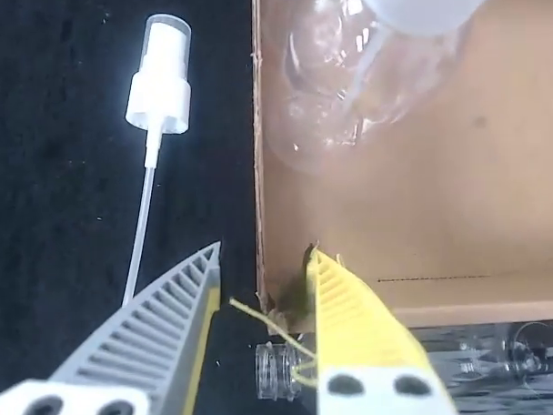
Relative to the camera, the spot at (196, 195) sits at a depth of 6.8in.
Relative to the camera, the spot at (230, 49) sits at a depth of 7.1in.
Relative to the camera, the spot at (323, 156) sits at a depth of 6.5in.
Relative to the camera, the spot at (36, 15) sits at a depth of 6.8in.
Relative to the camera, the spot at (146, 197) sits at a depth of 6.6in.
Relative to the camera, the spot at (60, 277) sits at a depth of 6.4in.
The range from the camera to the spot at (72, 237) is 6.5in.
